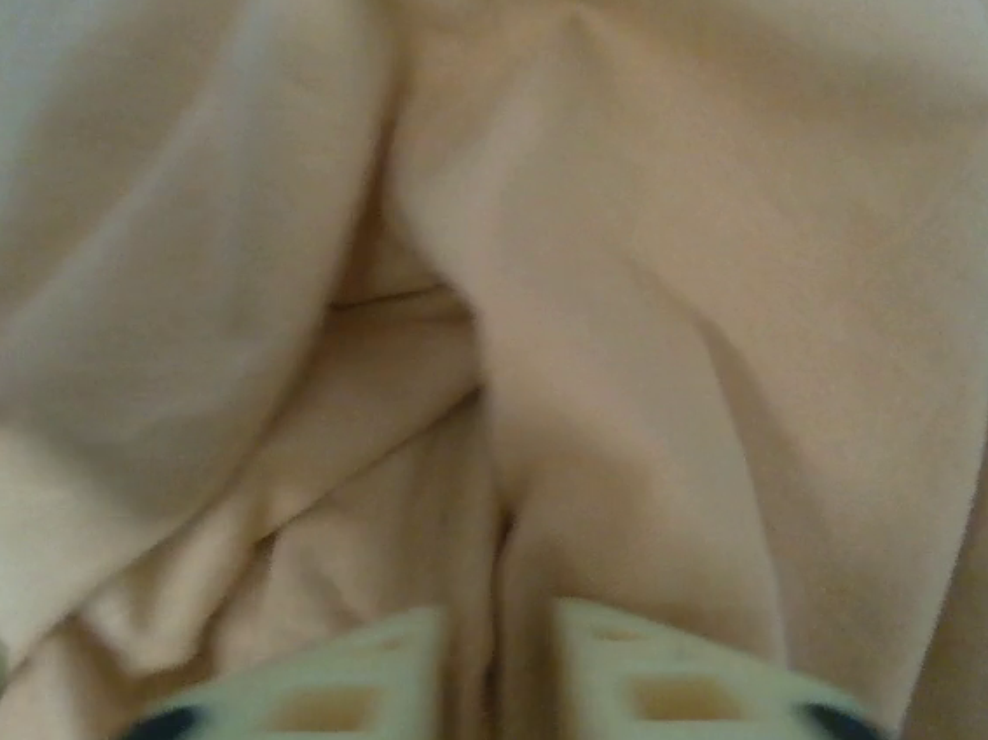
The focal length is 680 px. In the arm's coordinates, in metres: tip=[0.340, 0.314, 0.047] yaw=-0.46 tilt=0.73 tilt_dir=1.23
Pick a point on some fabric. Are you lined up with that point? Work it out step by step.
Fabric: pixel (489, 288)
Where the gripper would land if it went straight down: (502, 635)
Offset right in the image ≈ 0.002 m
Offset up in the image ≈ 0.044 m
Image right, in the arm's axes = (cos(yaw), sin(yaw)) = (cos(-0.46), sin(-0.46)) = (0.896, -0.444)
Image up, in the arm's axes = (-sin(yaw), cos(yaw)) = (0.444, 0.896)
Move = offset right × image right + offset up × image up = 0.002 × (0.896, -0.444) + 0.044 × (0.444, 0.896) = (0.021, 0.039) m
New position = tip + move = (0.340, 0.314) + (0.021, 0.039) = (0.361, 0.353) m
Length of the move = √(0.021² + 0.039²) = 0.044 m
Lined up (within 0.02 m)? 0.044 ≥ 0.02, so no
